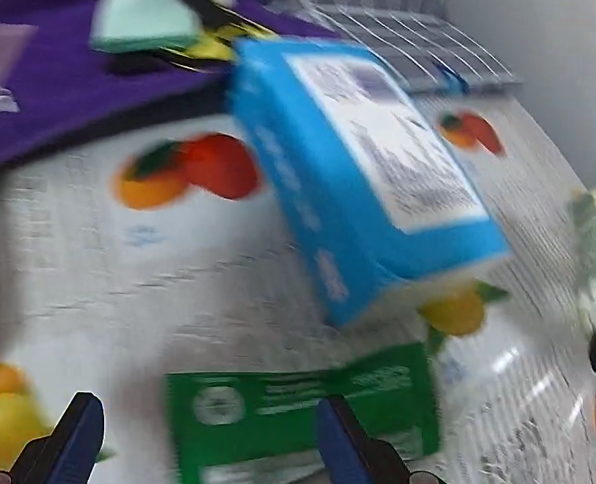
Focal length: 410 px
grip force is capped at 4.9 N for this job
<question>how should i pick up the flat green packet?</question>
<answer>gently pinch it by an edge</answer>
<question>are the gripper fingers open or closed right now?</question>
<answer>open, with a gap between them</answer>
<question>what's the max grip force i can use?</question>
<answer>4.9 N</answer>
<question>Estimate the true distance between the dark green flat packet at pixel [298, 419] and the spot at pixel [145, 23]. Give it in meters. Number only.</question>
<answer>0.259</answer>
<question>How far is the blue tissue box at pixel [357, 165] away from the point at [216, 279]? Give it in meters. Number only.</question>
<answer>0.084</answer>
<question>From the camera, how far is the dark green flat packet at pixel [298, 419]? Give it in meters. Number only.</question>
<answer>0.163</answer>
<question>Looking at this photo, would you say the spot at pixel [145, 23] is nearer to the camera than the point at [216, 279]?</question>
<answer>no</answer>
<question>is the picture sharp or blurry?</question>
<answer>pretty blurry, looks like motion blur</answer>
